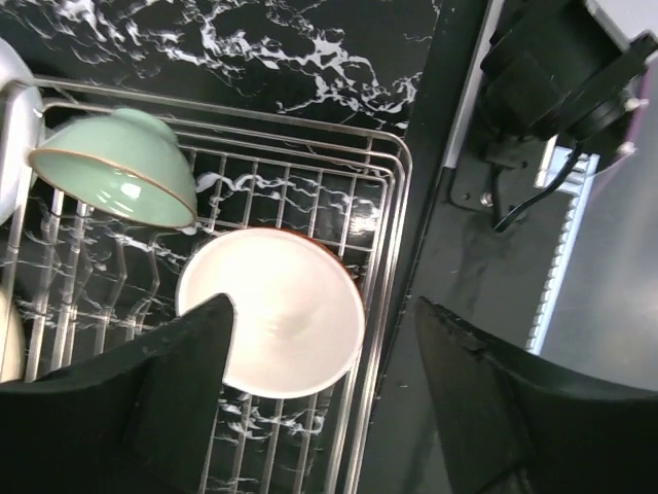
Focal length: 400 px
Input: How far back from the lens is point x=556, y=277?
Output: ~35.8cm.
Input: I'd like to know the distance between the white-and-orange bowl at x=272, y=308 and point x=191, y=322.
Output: ~17.3cm.
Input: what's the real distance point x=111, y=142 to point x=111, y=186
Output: ~6.9cm.
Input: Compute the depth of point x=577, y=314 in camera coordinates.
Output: ~35.7cm.
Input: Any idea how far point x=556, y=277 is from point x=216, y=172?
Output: ~33.1cm.
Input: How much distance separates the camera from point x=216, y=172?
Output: ~38.9cm.
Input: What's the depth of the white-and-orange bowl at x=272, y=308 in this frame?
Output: ~28.2cm.
